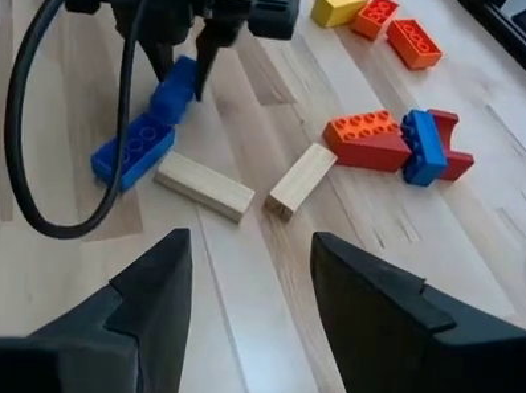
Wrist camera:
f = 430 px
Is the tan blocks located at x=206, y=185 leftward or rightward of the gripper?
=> left
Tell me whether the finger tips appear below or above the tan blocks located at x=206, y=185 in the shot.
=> below
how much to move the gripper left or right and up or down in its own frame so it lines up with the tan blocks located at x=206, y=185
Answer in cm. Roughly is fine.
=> left 2 cm / down 7 cm
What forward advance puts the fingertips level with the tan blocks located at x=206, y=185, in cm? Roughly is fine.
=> roughly 21 cm
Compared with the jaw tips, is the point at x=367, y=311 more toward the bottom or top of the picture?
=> bottom
